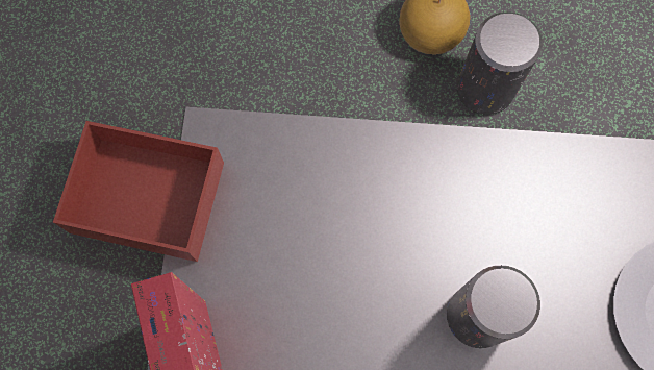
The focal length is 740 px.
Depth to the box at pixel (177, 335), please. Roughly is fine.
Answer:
It's 60 centimeters away.
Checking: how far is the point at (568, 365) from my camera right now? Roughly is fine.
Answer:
77 centimeters.
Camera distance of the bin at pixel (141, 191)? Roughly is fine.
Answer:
82 centimeters from the camera.
